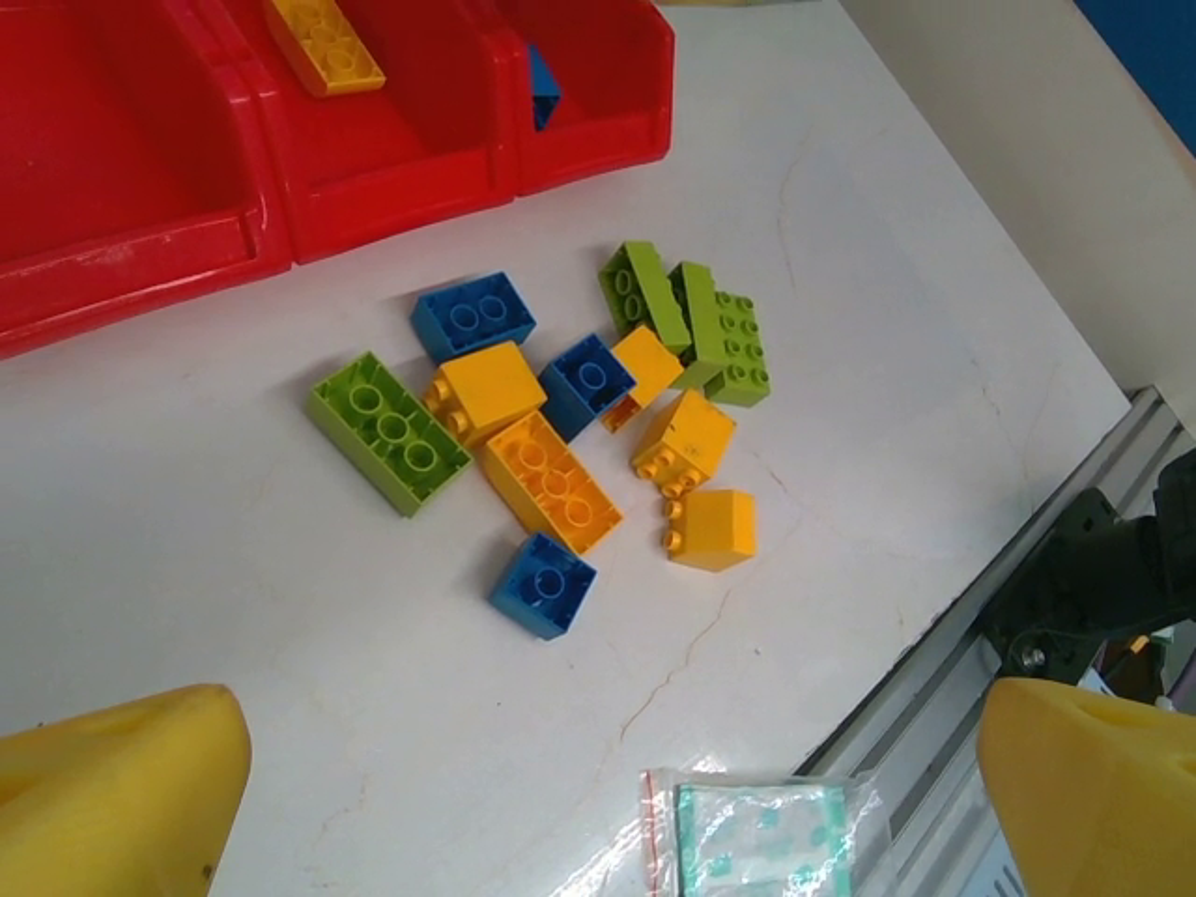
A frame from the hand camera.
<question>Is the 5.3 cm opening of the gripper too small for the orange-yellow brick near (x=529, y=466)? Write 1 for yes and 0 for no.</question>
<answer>0</answer>
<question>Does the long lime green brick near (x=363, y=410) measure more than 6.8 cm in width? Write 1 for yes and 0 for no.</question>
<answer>0</answer>
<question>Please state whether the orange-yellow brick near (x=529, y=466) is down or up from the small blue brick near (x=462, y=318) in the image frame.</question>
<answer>down</answer>
